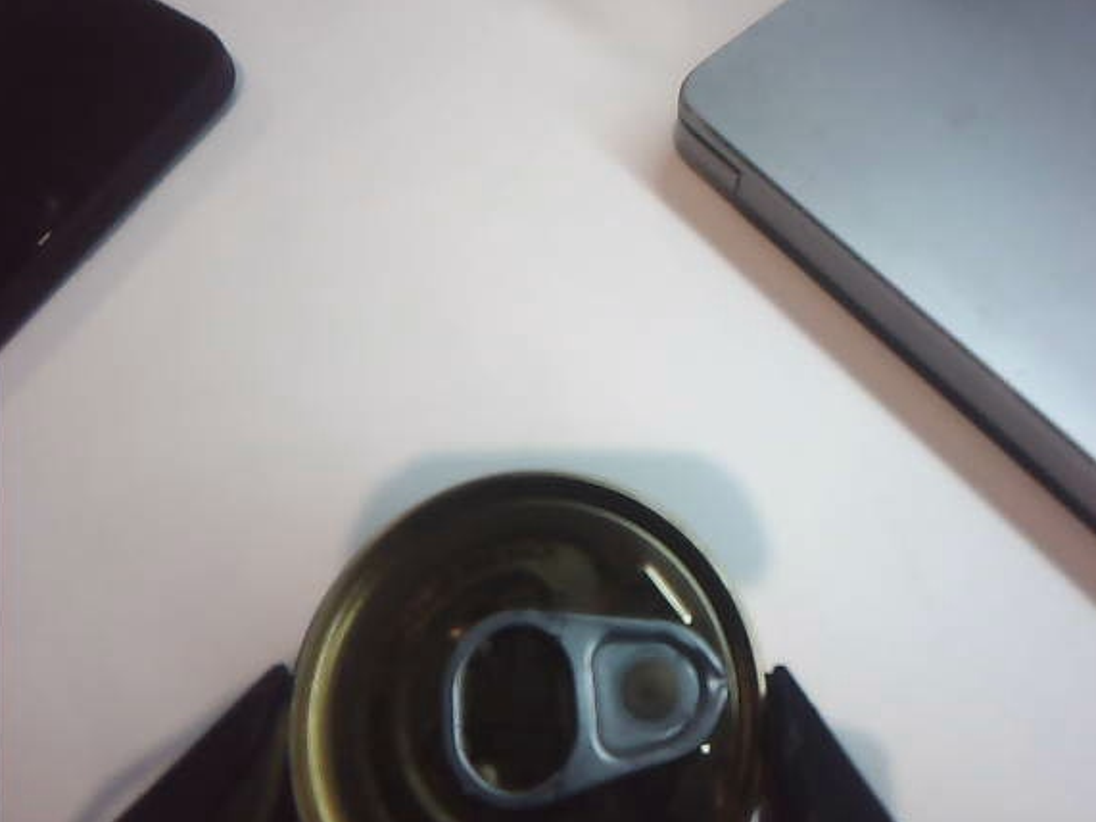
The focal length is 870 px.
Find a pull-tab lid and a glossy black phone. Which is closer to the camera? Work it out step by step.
Pull-tab lid: at (530, 657), depth: about 10.3 cm
Glossy black phone: at (108, 81), depth: about 22.2 cm
Comparison: 10.3 < 22.2
Closer: pull-tab lid
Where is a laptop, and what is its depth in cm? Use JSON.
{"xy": [970, 125], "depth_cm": 20.2}
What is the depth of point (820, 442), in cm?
19.3
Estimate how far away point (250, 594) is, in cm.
18.1
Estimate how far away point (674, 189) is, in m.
0.221
